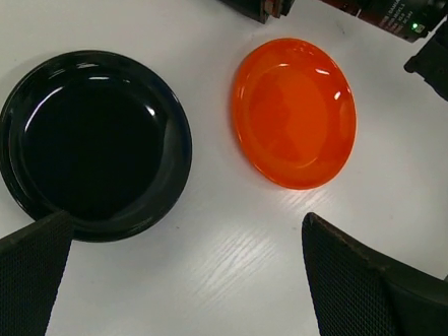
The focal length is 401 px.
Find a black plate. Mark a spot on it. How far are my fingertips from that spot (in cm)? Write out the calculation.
Where the fingertips would meet: pixel (183, 218), depth ≈ 14.9 cm
Black plate: pixel (94, 143), depth ≈ 31.7 cm
Ahead = object depth − fingertip depth = 31.7 − 14.9 = 16.8 cm
Right of the fingertips ≈ -7.8 cm
Down from the fingertips ≈ -4.1 cm
Straight-line distance = √(ahead² + right² + down²) = √(16.8² + (-7.8)² + (-4.1)²) = 19.0 cm
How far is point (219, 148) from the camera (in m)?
0.373
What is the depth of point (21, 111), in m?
0.288
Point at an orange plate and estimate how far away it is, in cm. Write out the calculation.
Position in the image: (294, 112)
Edges: (285, 39), (301, 189)
Size in pixels = √((301 − 285)² + (189 − 39)²) = 151 px
Real size ≈ 15.0 cm
Distance from the camera = focal length × real size / size in pixels = 401 × 15.0 / 151 = 39.8 cm
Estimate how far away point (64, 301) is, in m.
0.308
